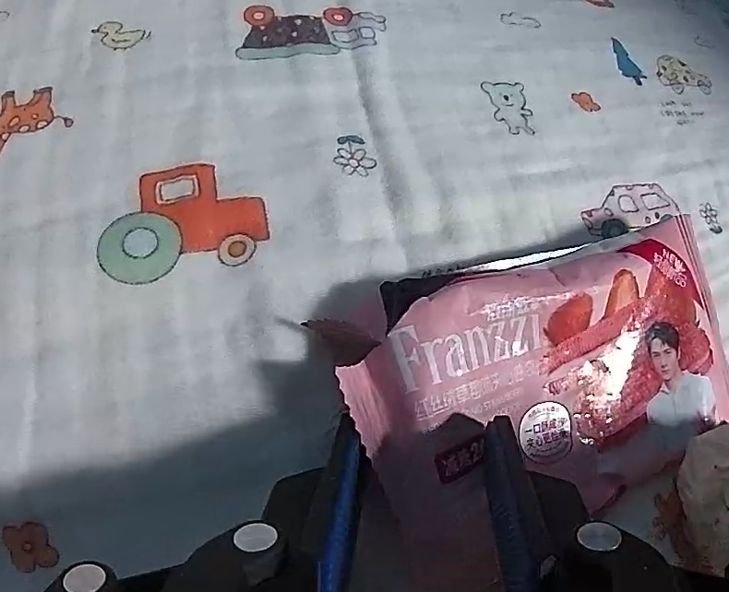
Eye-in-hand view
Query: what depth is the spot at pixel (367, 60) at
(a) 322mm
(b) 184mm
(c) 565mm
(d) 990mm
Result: b
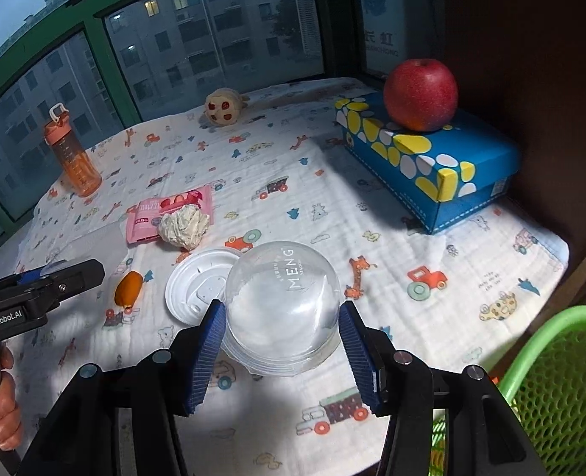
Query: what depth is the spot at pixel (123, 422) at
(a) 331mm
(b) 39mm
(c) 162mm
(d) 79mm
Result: c
